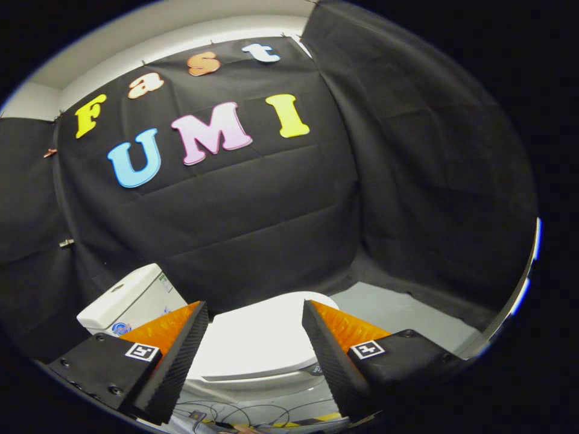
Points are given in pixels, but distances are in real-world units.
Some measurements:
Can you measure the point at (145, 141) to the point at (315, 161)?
about 35.3 in
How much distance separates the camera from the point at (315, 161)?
about 37.3 in
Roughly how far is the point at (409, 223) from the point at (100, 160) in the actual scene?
about 65.6 in
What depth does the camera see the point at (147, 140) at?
about 29.9 in
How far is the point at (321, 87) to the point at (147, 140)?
about 40.1 in
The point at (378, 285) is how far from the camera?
about 34.6 in
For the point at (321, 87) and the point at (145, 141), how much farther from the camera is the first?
about 5.5 in
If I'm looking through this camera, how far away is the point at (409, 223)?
about 31.9 in
